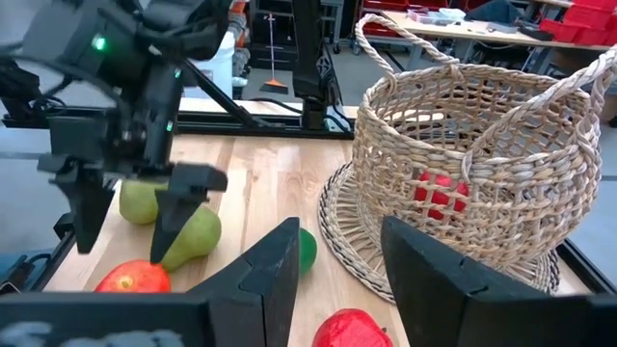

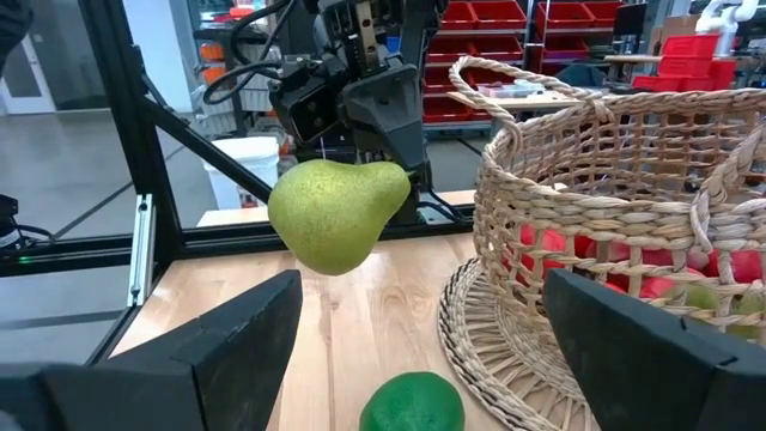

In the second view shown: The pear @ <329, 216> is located 12.9cm from the end effector's fingertips.
